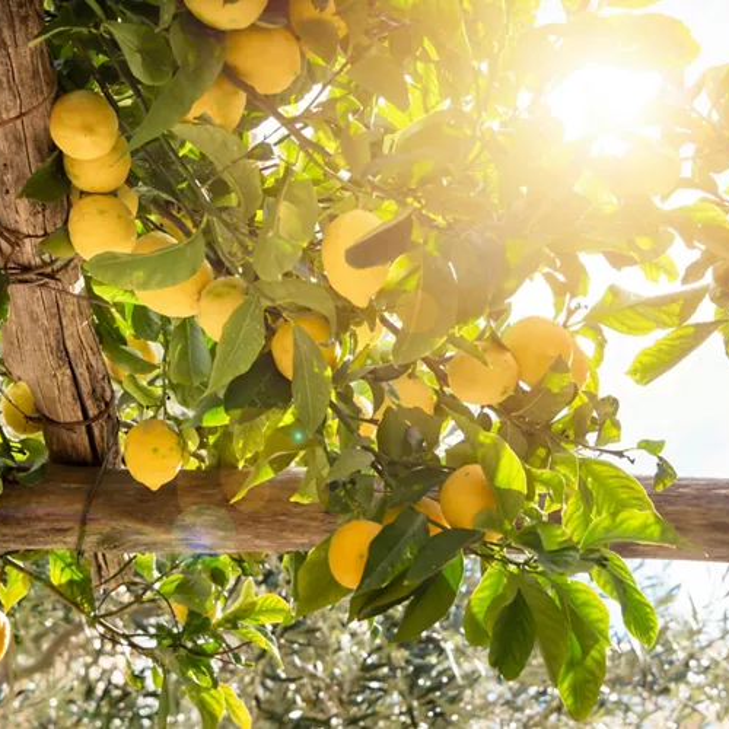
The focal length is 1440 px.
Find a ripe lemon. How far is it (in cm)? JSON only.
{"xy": [340, 267], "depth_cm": 114.4}
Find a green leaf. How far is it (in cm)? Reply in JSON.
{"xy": [645, 309], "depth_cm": 138.1}
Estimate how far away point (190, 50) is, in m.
1.13
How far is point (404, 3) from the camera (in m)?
1.18
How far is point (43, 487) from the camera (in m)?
1.81
